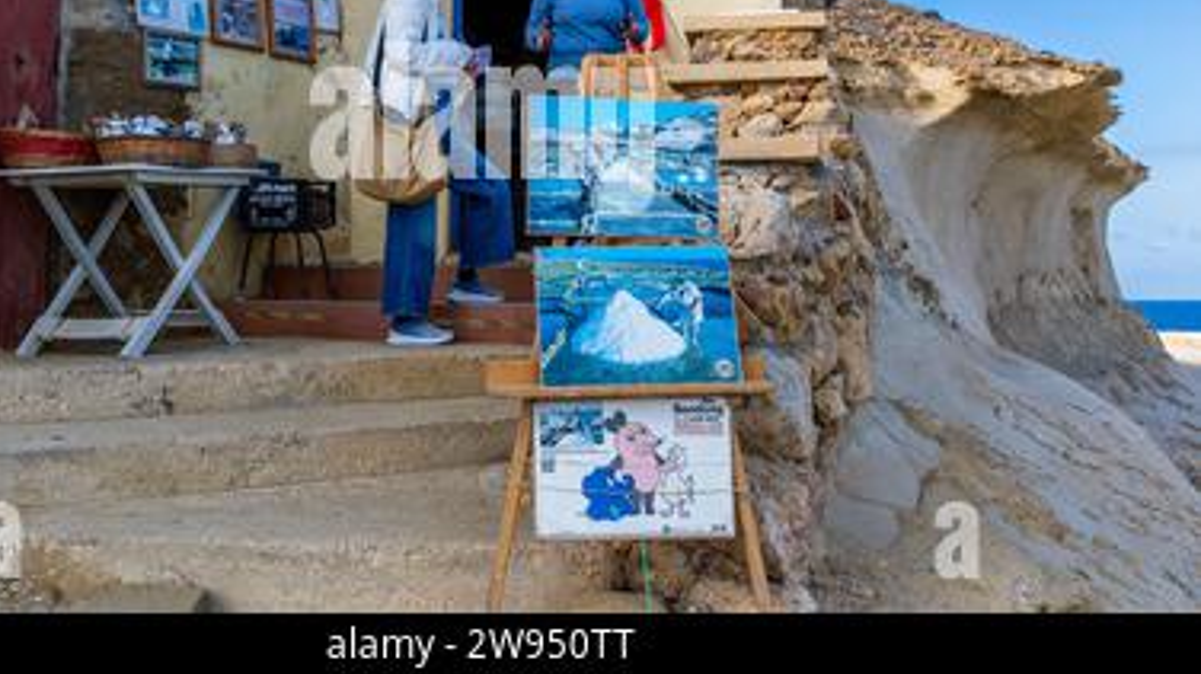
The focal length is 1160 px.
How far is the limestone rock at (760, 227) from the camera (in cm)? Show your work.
Endpoints: (754, 186), (754, 258)
True span ≈ 24.9 cm
Span in pixels = 258 - 186 = 72 px
Depth = focal length * true span / span in pixels = 1160 * 24.9 / 72 = 401.2 cm
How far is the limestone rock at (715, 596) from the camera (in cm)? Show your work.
Endpoints: (682, 598), (754, 598)
True span ≈ 18.7 cm
Span in pixels = 754 - 682 = 72 px
Depth = focal length * true span / span in pixels = 1160 * 18.7 / 72 = 301.3 cm
